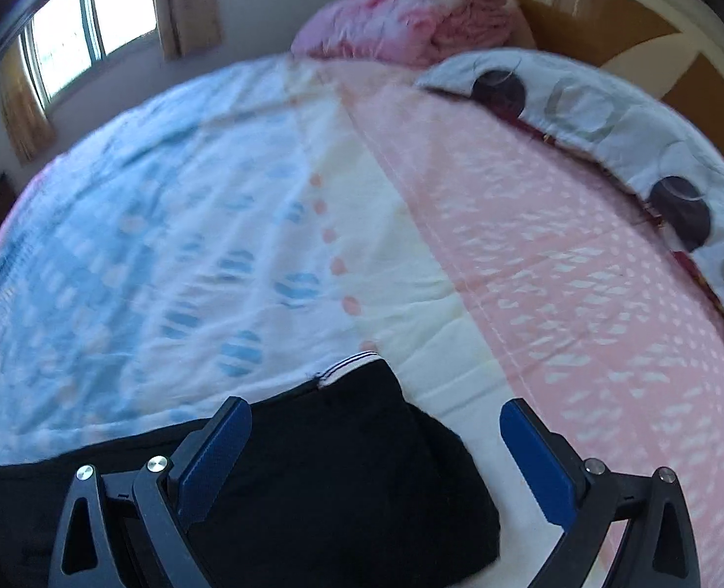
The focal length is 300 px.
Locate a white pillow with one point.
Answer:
(617, 136)

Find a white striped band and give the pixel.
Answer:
(350, 362)

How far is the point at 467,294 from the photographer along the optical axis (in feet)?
0.61

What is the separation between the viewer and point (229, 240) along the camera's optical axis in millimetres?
229

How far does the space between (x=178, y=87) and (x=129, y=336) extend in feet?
3.50

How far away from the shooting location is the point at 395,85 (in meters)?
0.41

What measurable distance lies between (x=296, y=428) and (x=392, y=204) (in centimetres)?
18.0

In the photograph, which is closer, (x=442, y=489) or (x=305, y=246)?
(x=442, y=489)

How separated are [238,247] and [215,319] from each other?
0.210ft

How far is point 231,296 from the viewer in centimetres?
19.8

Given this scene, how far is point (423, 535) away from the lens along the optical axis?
10.4 cm

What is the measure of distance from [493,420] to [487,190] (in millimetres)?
196

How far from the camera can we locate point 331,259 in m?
0.21

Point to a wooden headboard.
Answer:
[591, 18]

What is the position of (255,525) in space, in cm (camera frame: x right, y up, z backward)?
(-5.5, -11.4, -11.1)

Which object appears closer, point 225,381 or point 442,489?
point 442,489

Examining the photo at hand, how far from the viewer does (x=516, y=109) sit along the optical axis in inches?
12.03

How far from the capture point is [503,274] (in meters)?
0.19

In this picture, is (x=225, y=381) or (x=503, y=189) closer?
(x=225, y=381)

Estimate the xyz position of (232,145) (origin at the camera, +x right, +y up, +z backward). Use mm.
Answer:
(-164, 190, -326)
